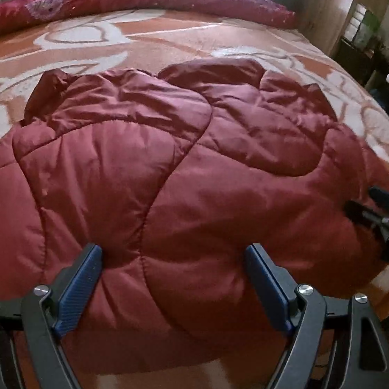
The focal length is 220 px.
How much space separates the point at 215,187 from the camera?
13.0cm

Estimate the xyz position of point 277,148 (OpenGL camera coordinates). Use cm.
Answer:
(6.5, 3.5, -15.7)

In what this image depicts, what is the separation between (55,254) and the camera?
0.325ft

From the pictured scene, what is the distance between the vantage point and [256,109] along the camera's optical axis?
18.1 cm

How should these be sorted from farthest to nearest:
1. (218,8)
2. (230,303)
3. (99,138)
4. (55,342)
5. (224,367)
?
(218,8) → (224,367) → (99,138) → (230,303) → (55,342)

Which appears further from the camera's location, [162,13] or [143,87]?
[162,13]

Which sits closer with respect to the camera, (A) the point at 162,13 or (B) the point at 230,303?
(B) the point at 230,303

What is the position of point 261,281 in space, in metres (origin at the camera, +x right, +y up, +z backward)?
(0.032, -0.041, -0.092)

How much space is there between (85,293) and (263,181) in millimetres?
124

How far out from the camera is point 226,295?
0.104 metres

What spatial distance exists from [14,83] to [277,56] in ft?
2.442

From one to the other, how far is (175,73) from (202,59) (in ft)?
0.139

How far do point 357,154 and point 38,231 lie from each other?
1.004 ft

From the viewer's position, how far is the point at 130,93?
0.574 ft

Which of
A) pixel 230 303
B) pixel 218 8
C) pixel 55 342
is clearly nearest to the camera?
pixel 55 342

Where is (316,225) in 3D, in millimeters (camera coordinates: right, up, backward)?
(87, -22, -133)

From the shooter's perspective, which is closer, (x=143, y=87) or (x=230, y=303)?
(x=230, y=303)

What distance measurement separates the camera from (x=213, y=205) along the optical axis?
124mm

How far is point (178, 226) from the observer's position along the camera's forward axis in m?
0.117

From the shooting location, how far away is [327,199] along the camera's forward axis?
0.149m

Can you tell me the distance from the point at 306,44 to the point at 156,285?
1.173 metres

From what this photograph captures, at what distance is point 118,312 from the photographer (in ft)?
0.311

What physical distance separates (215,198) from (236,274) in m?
0.046
